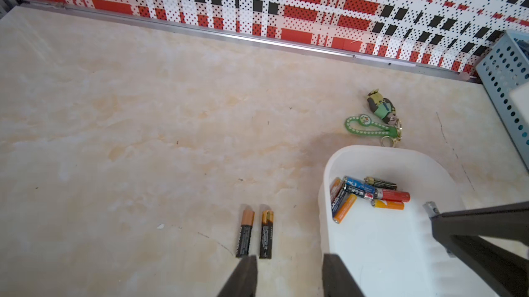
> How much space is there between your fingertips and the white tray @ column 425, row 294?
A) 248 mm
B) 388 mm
A
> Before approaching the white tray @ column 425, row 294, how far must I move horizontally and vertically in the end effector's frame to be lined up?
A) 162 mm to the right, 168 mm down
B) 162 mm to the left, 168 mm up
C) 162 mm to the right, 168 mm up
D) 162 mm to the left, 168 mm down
A
